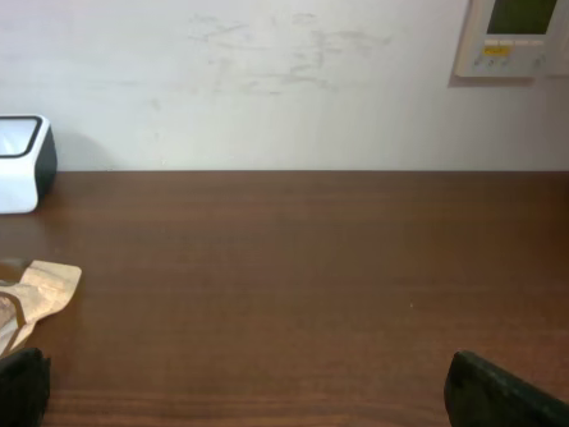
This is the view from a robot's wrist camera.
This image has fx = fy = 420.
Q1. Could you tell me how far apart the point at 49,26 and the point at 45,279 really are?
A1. about 35.5 cm

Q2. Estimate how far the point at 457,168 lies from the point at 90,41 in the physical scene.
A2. about 58.3 cm

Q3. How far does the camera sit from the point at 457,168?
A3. about 70.0 cm

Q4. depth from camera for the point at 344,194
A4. about 58.5 cm

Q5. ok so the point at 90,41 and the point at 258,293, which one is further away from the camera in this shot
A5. the point at 90,41

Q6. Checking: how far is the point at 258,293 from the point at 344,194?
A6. about 24.8 cm

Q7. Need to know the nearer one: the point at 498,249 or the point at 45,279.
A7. the point at 45,279

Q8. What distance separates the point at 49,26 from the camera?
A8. about 51.0 cm

